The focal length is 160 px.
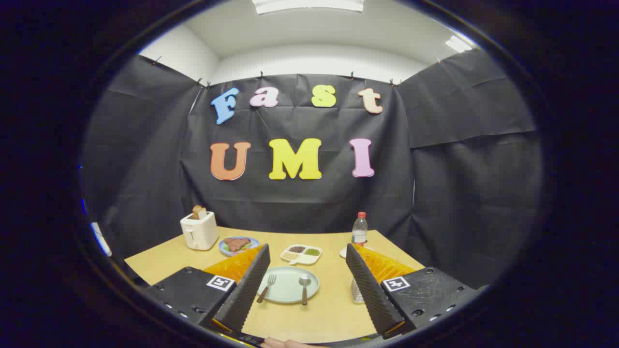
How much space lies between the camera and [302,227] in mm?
1030

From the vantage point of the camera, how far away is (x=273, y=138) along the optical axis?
102.2cm

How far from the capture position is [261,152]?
101.1 centimetres

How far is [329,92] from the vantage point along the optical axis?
3.489ft

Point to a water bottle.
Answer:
[359, 229]

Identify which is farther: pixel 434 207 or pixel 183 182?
pixel 183 182

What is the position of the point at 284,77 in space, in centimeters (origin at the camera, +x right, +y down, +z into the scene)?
(-25.1, -96.6, 102.4)

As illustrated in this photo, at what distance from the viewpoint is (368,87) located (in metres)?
1.09

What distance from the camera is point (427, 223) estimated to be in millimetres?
822

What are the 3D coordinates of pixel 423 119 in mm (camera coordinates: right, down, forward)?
(807, -492, 851)

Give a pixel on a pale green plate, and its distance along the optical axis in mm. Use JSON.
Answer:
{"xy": [287, 290], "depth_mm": 344}

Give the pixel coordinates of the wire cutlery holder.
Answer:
[356,291]

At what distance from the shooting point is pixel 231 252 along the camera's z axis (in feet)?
1.72

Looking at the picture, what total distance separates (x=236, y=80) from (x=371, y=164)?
4.674 ft

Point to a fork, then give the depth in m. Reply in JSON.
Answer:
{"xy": [270, 282], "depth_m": 0.371}

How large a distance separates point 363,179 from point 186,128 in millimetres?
1500

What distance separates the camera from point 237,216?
97.9cm

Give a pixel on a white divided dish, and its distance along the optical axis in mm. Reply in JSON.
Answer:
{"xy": [302, 253], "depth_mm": 595}

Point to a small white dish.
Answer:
(344,252)

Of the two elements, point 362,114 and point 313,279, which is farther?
point 362,114

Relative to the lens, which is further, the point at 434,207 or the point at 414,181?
the point at 414,181

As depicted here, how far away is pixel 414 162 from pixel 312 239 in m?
0.96

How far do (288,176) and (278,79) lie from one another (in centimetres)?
93.6
